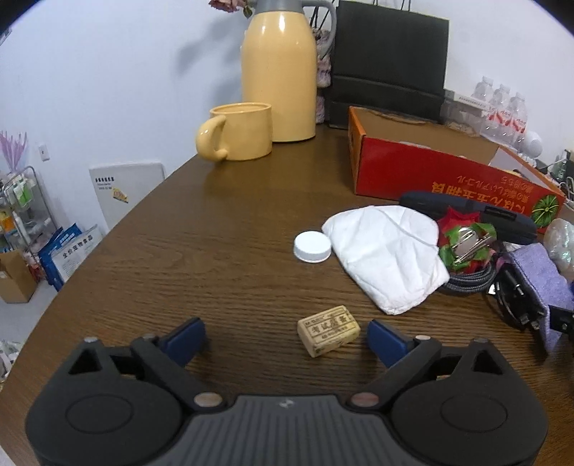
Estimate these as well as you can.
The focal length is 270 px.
[request] Before I go further, how long is the small tan eraser block? A rough figure will do.
[reply] 3 cm
[request] Quick check: how far is the wooden table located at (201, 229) from the small tan eraser block located at (328, 330)? A rough figure will do.
[reply] 16 cm
[request] Am I right that the small tan eraser block is wider than 5.6 cm? (yes/no)
[reply] No
[request] What's the depth of the wooden table in this frame? A rough figure will do.
[reply] 24 cm
